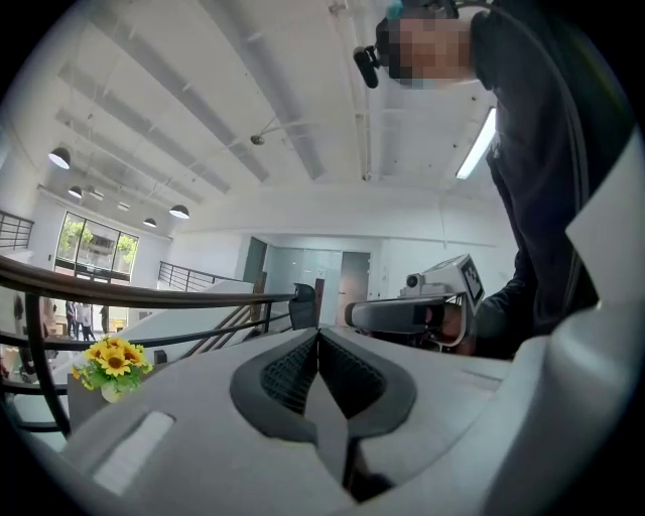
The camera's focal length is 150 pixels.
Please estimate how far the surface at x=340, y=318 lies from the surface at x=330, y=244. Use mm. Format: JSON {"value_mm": 2310}
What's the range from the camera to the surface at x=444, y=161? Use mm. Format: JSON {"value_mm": 2026}
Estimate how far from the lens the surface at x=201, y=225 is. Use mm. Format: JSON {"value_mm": 4154}
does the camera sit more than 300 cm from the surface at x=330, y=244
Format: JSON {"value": true}
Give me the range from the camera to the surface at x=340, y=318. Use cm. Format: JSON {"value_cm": 442.1}
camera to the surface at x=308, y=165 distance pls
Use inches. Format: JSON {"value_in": 116.0}
